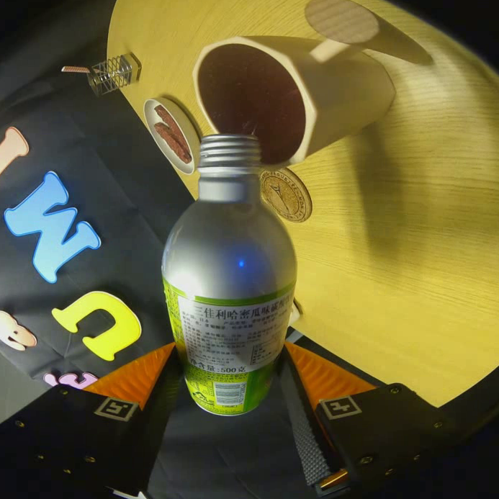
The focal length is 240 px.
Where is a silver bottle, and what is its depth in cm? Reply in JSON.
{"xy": [230, 273], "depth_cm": 8.6}
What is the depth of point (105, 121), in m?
0.611
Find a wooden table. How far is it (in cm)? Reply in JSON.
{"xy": [432, 258], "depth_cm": 18.8}
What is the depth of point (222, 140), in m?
0.085
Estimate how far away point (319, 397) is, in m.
0.080
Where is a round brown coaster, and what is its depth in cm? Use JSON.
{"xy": [286, 194], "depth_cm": 33.4}
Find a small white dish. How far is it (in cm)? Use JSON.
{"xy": [172, 137], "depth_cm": 44.2}
